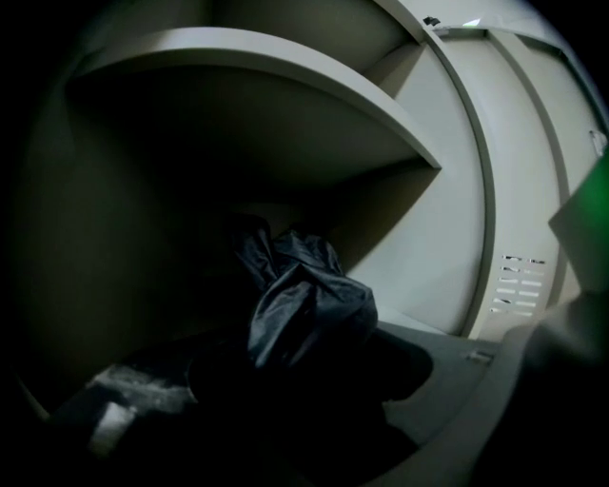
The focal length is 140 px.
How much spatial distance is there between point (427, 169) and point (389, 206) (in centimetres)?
7.2

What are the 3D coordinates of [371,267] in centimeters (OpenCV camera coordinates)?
(10.7, 3.8, 22.3)

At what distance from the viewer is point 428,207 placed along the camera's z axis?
0.14 meters

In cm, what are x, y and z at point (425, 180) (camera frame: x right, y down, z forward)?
(14.5, -7.9, 13.6)

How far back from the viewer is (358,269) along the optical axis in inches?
9.84

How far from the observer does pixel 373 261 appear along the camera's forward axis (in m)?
0.22

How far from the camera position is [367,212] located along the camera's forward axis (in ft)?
0.74

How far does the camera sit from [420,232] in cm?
15.1

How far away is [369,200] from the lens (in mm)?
222

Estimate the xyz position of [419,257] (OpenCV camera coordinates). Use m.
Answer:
(0.142, 0.016, 0.154)

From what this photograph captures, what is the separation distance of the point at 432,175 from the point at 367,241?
5.31 inches

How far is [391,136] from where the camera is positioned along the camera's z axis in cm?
11.3

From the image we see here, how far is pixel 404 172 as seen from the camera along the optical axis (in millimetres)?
160

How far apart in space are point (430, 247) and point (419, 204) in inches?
2.19

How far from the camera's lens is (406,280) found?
171 millimetres

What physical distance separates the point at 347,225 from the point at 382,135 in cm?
17.5
